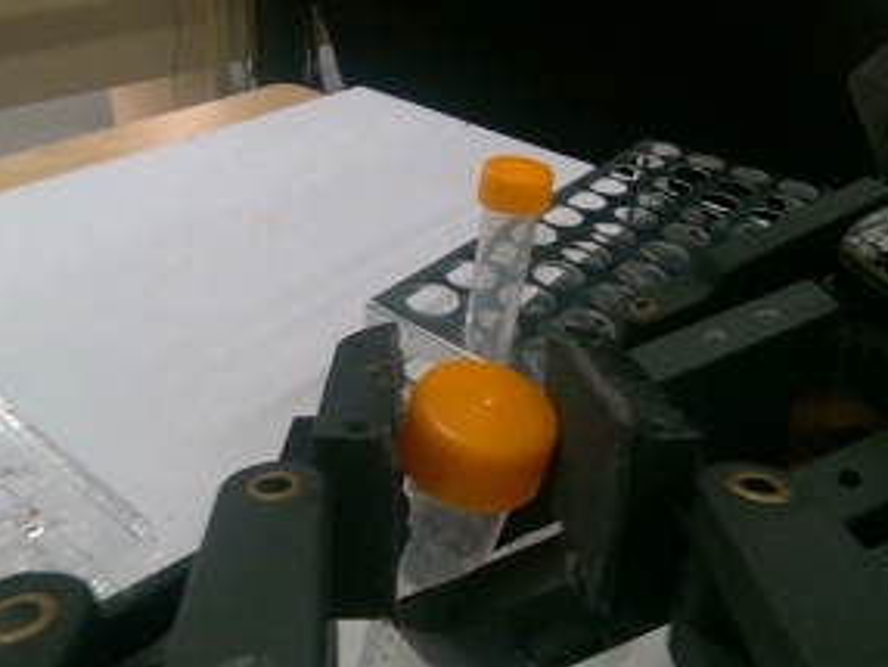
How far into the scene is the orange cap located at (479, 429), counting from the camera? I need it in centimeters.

approximately 9.2 centimeters

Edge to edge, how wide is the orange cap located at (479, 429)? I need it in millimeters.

approximately 20 millimeters

